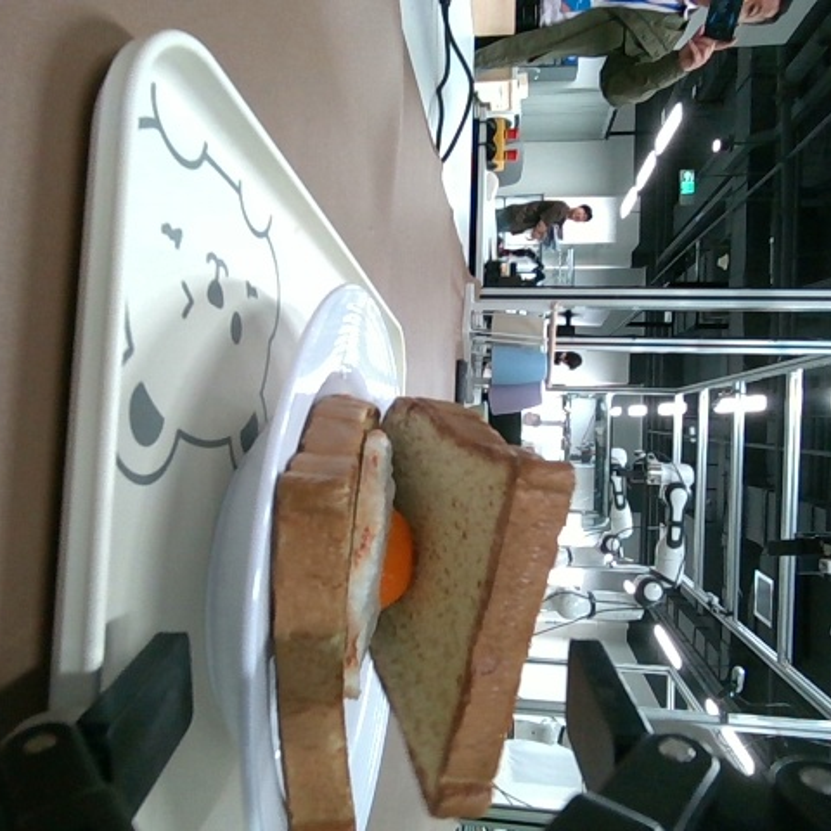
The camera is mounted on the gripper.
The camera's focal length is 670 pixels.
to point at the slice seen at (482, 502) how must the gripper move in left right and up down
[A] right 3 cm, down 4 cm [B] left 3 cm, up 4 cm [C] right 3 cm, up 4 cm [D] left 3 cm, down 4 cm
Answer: C
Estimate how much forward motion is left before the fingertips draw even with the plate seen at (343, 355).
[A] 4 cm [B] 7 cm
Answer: B
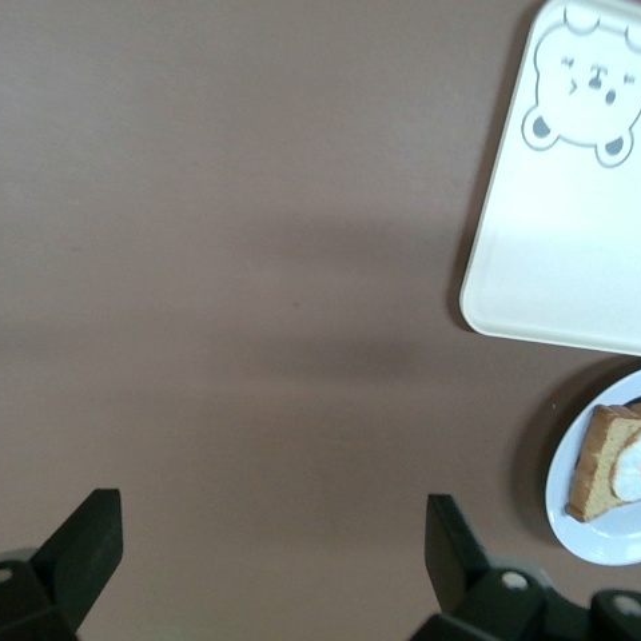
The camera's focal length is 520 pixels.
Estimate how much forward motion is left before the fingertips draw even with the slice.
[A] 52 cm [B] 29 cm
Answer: B
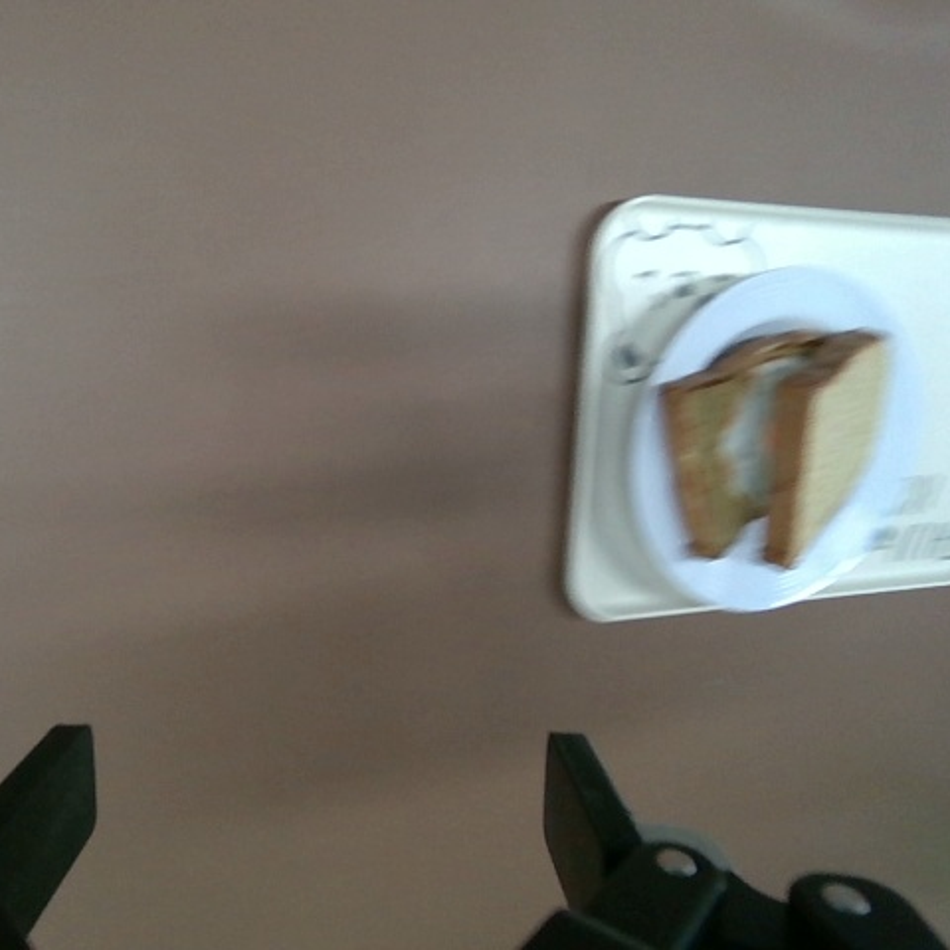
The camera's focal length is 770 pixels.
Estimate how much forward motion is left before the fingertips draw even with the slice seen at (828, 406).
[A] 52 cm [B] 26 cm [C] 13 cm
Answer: B
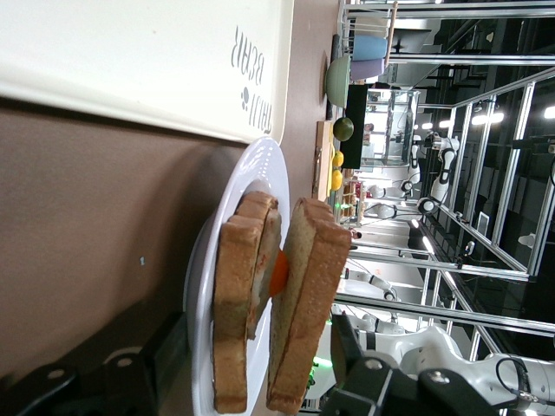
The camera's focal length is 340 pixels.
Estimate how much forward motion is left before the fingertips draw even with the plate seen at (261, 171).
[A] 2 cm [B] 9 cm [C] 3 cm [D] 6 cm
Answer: B
